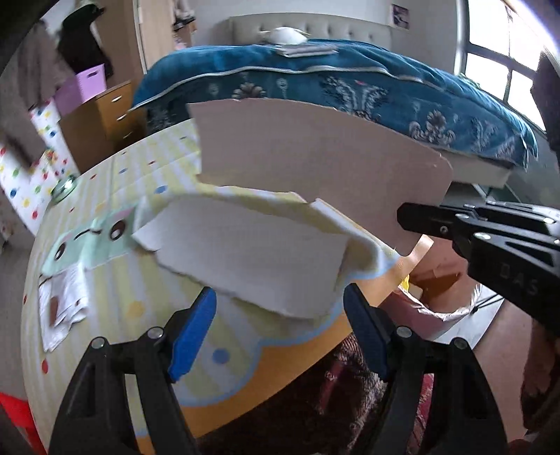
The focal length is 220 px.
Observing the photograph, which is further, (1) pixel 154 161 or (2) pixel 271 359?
(1) pixel 154 161

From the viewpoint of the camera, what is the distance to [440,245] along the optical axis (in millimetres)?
373

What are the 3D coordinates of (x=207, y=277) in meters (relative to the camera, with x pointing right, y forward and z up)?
(-0.046, 0.131, -0.026)

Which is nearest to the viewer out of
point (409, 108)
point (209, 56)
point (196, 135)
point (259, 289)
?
point (259, 289)

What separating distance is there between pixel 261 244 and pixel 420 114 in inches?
24.68

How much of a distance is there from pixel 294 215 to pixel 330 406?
6.64 inches

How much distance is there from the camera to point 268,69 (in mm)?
366

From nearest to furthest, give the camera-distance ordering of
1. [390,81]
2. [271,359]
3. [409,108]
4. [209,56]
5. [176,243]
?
[271,359]
[176,243]
[209,56]
[390,81]
[409,108]

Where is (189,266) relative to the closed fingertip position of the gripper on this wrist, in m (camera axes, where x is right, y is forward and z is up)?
(-0.060, 0.005, 0.014)

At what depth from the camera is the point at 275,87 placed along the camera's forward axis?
0.423 m

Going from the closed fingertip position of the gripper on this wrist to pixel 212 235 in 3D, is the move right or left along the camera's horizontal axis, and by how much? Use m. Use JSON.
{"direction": "left", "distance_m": 0.049}

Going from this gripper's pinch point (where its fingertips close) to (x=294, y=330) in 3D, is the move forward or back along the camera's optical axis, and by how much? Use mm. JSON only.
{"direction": "back", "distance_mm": 22}

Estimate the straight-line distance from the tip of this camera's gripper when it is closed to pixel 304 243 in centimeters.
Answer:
3.8

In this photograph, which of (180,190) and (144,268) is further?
(180,190)

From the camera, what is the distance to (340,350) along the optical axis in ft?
0.558

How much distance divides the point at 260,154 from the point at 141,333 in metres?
0.150

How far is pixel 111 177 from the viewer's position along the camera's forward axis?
0.241 meters

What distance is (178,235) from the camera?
0.510ft

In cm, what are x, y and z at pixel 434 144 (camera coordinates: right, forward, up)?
(50.4, 51.9, 30.0)

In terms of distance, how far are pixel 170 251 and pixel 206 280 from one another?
41mm

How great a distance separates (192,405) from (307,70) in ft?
1.846

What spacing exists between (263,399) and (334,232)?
0.385 ft

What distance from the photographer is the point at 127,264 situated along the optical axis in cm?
13.8

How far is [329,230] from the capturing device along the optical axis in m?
0.153

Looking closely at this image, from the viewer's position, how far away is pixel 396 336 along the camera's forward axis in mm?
66

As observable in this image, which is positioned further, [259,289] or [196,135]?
[196,135]

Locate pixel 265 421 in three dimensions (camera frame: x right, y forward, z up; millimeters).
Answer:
(-12, 144, -170)
